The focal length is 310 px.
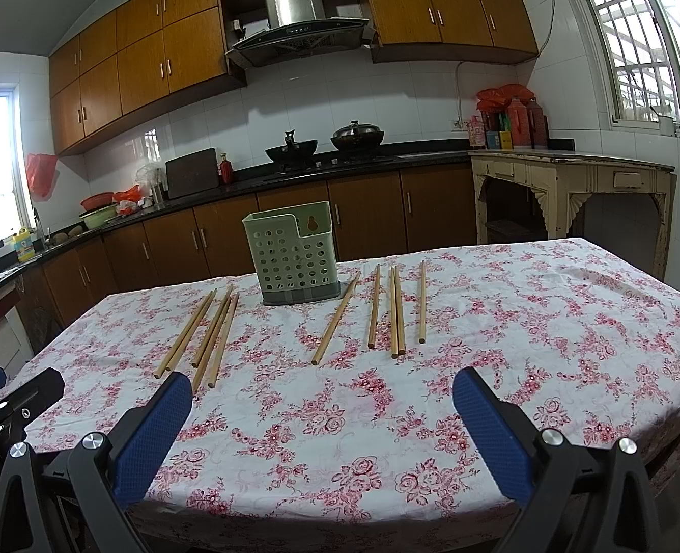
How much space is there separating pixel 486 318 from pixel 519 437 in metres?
0.339

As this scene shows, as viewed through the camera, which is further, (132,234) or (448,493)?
(132,234)

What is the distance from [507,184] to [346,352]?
159.0cm

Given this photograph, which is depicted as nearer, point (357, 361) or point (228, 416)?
point (228, 416)

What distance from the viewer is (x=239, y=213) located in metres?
1.616

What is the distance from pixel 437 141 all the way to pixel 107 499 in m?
2.299

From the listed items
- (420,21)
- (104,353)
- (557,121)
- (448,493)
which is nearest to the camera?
(448,493)

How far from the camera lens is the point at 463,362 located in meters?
0.306

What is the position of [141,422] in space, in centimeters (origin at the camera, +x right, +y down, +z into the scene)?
(-5.8, 4.3, 7.2)

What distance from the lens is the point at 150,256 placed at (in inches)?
66.67

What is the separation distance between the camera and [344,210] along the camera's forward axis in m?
1.619

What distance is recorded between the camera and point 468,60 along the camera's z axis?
1.723m

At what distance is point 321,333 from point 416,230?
4.478 feet

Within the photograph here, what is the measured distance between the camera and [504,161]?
43.20 inches

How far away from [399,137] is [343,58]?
2.260 feet

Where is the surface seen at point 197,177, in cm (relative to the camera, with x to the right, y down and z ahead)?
(-101.3, -71.8, 200.9)

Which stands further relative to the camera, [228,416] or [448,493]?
[228,416]

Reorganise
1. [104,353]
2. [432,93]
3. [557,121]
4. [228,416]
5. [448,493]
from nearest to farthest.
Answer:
[448,493]
[228,416]
[104,353]
[557,121]
[432,93]

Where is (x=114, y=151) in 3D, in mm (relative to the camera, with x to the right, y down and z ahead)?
(-1861, -1064, 1968)

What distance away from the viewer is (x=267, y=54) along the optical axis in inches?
62.63

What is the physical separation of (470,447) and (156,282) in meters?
2.008

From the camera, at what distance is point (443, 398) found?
0.267m

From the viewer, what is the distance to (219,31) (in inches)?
54.01
